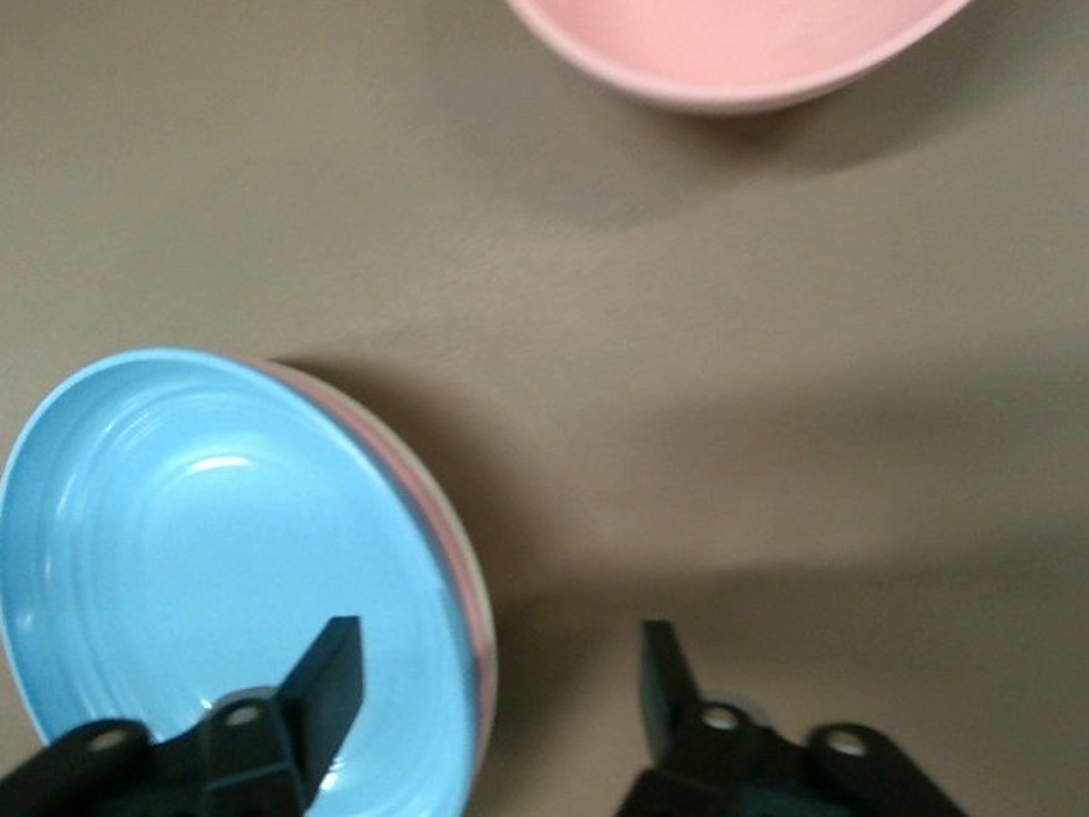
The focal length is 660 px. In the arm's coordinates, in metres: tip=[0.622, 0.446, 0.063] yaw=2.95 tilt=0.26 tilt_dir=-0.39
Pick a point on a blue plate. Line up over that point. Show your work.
Blue plate: pixel (205, 545)
Going straight down, the gripper lands at: (565, 570)
Error right in the image ~ -0.135 m
Error up in the image ~ 0.005 m
Image right, in the arm's axes = (cos(yaw), sin(yaw)) = (cos(2.95), sin(2.95)) = (-0.982, 0.190)
Image up, in the arm's axes = (-sin(yaw), cos(yaw)) = (-0.190, -0.982)
Move = error right * image right + error up * image up = -0.135 * (-0.982, 0.190) + 0.005 * (-0.190, -0.982) = (0.132, -0.031) m
New position = tip + move = (0.622, 0.446) + (0.132, -0.031) = (0.754, 0.415) m
Distance to move = sqrt(0.132**2 + (-0.031)**2) = 0.136 m
Lined up before the move (within 0.02 m)? 0.136 >= 0.02, so no
